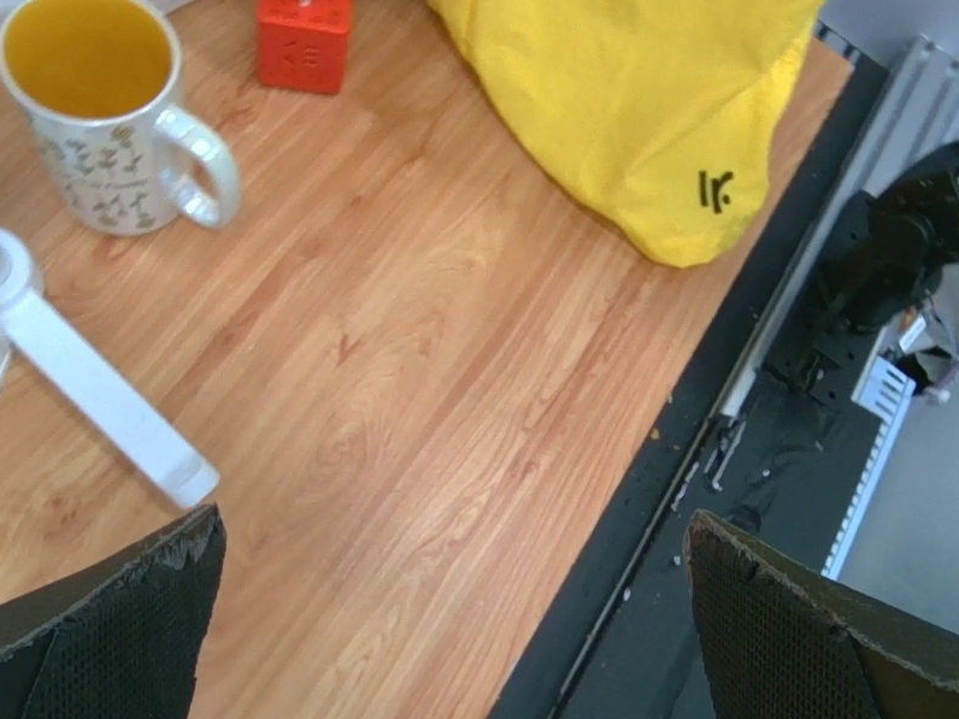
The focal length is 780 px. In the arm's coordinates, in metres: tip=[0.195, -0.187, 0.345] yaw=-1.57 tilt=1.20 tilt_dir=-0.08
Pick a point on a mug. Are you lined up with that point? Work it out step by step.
Mug: pixel (89, 53)
Going straight down, the gripper lands at: (337, 630)
Error right in the picture ≈ -0.160 m
Error up in the picture ≈ 0.301 m
Picture right, in the arm's axes = (cos(yaw), sin(yaw)) = (cos(-1.57), sin(-1.57)) = (0.001, -1.000)
Picture up, in the arm's axes = (-sin(yaw), cos(yaw)) = (1.000, 0.001)
Move = error right · picture right + error up · picture up = -0.160 · (0.001, -1.000) + 0.301 · (1.000, 0.001) = (0.301, 0.160) m
New position = tip + move = (0.195, -0.187) + (0.301, 0.160) = (0.496, -0.027) m
Length of the move = √(0.301² + 0.160²) = 0.341 m
Lined up (within 0.02 m)? 0.341 ≥ 0.02, so no
